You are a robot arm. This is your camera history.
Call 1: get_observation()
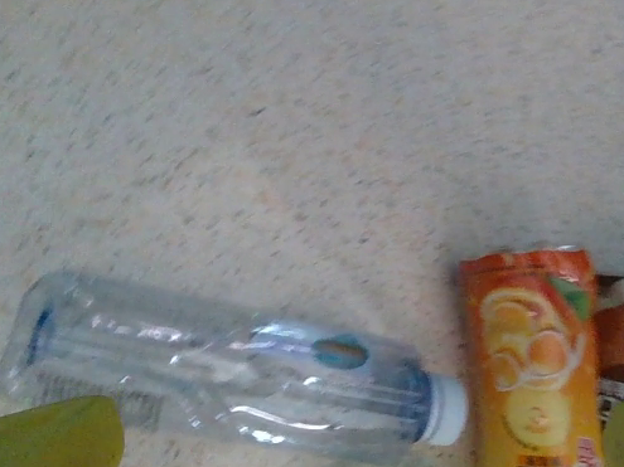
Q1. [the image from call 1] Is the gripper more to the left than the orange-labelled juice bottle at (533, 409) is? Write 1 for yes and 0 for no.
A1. 1

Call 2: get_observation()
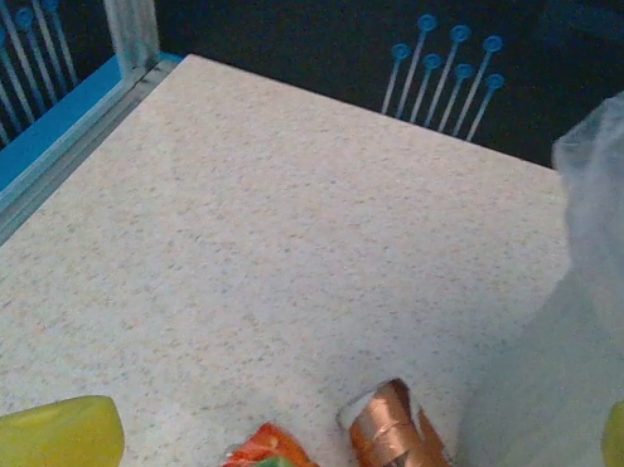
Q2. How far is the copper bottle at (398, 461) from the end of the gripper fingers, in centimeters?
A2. 23.2

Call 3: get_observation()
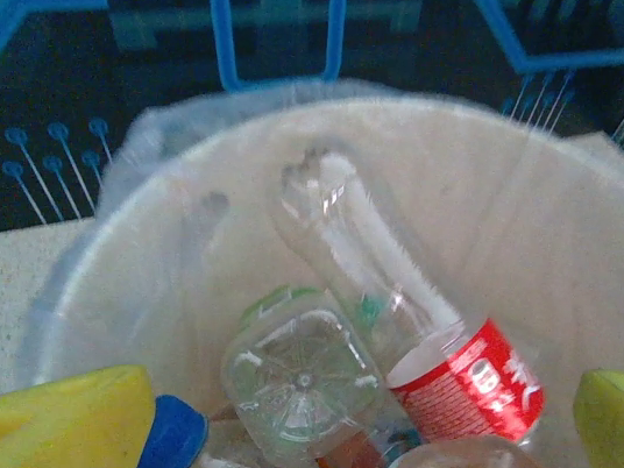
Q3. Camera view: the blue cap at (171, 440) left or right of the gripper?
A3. left

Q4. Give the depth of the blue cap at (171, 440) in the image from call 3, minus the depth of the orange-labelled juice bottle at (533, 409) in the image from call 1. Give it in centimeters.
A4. -3.8

